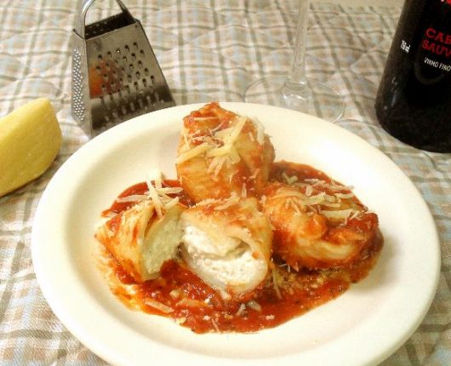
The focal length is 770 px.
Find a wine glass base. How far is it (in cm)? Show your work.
Pixel: (299, 100)
Edge pixels: (248, 88), (344, 106)
Apparent span = √((344 − 248)² + (106 − 88)²) = 98 px
Actual span ≈ 7.4 cm
Depth = focal length × actual span ÷ apparent span = 770 × 7.4 ÷ 98 = 58.1 cm
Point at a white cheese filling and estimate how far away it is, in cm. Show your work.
Pixel: (221, 260)
Edge pixels: (183, 241), (259, 278)
Apparent span = √((259 − 183)² + (278 − 241)²) = 85 px
Actual span ≈ 4.5 cm
Depth = focal length × actual span ÷ apparent span = 770 × 4.5 ÷ 85 = 40.8 cm
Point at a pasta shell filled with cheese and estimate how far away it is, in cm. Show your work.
Pixel: (317, 223)
Edge pixels: (262, 201), (370, 243)
Apparent span = √((370 − 262)² + (243 − 201)²) = 116 px
Actual span ≈ 6.2 cm
Depth = focal length × actual span ÷ apparent span = 770 × 6.2 ÷ 116 = 41.2 cm
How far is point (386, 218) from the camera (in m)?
0.437
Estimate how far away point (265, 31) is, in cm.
65.6
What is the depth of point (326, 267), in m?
0.413
